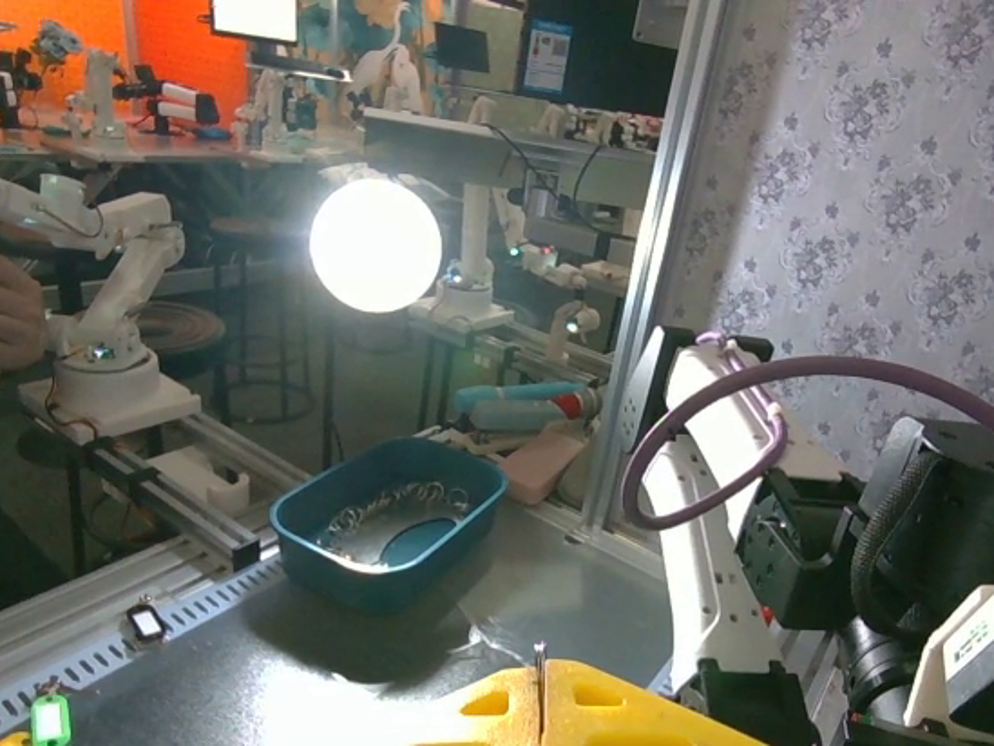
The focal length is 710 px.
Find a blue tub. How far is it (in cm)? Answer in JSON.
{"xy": [419, 560], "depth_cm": 63.3}
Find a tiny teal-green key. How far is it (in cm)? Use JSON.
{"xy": [49, 710], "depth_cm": 50.2}
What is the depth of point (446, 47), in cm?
411.7
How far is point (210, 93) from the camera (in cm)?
354.6
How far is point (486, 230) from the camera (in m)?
1.31
